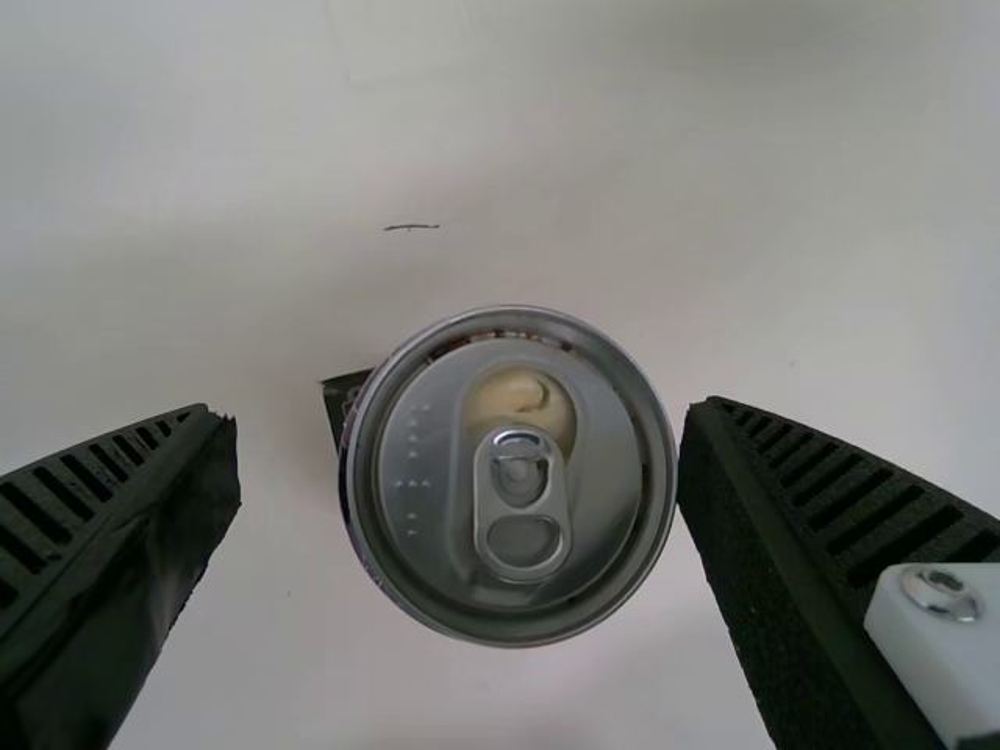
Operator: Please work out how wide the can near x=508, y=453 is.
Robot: About 57 mm
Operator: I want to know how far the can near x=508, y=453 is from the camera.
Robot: About 100 mm
